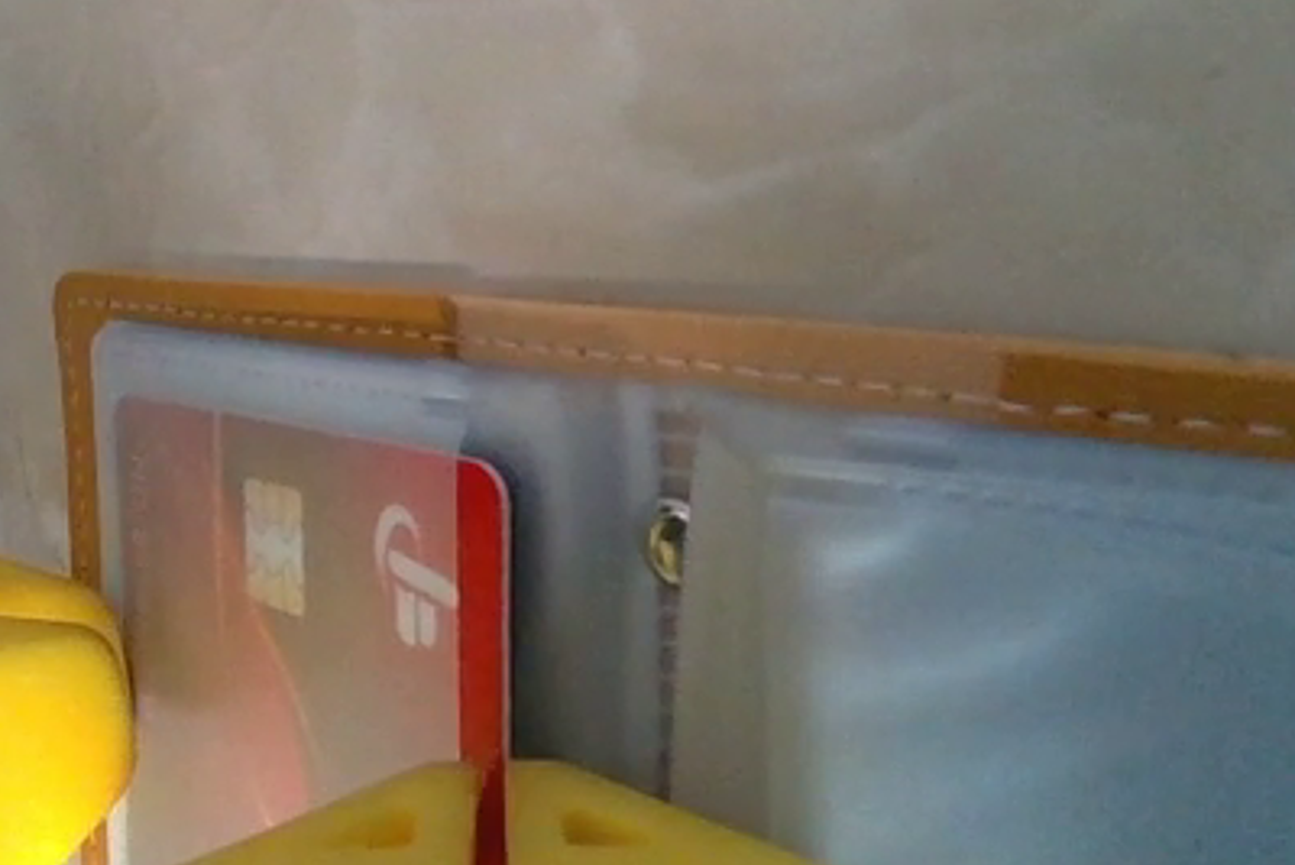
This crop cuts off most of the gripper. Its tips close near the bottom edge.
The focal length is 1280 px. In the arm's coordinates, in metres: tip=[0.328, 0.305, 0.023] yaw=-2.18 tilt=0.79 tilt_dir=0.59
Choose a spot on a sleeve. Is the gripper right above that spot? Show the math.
Sleeve: at (322, 594)
Where the gripper would land: (563, 785)
Gap right in the picture ≈ -0.025 m
Gap up in the picture ≈ 0.009 m
Picture right, in the arm's axes = (cos(yaw), sin(yaw)) = (cos(-2.18), sin(-2.18)) = (-0.572, -0.820)
Picture up, in the arm's axes = (-sin(yaw), cos(yaw)) = (0.820, -0.572)
Move = gap right × picture right + gap up × picture up = -0.025 × (-0.572, -0.820) + 0.009 × (0.820, -0.572) = (0.022, 0.015) m
Goal = tip + move = (0.328, 0.305) + (0.022, 0.015) = (0.350, 0.320) m
Distance to move = √(0.022² + 0.015²) = 0.027 m
Lined up (within 0.02 m)? 0.027 ≥ 0.02, so no
